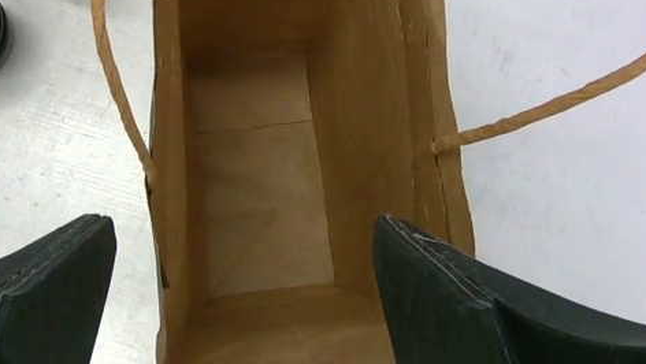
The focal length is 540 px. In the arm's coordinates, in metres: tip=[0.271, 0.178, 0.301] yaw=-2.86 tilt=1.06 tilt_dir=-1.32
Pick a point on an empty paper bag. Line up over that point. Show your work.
Empty paper bag: pixel (389, 37)
Spot straight below the gripper: (222, 223)
Offset right in the picture ≈ 0.080 m
Offset up in the picture ≈ 0.086 m
Picture right, in the arm's axes = (cos(yaw), sin(yaw)) = (cos(-2.86), sin(-2.86)) = (-0.961, -0.278)
Picture up, in the arm's axes = (-sin(yaw), cos(yaw)) = (0.278, -0.961)
Move = offset right * picture right + offset up * picture up = 0.080 * (-0.961, -0.278) + 0.086 * (0.278, -0.961) = (-0.053, -0.105) m
Goal = tip + move = (0.271, 0.178) + (-0.053, -0.105) = (0.218, 0.073) m
Length of the move = sqrt((-0.053)^2 + (-0.105)^2) = 0.118 m
Lined up before moving (within 0.02 m)? 0.118 >= 0.02, so no
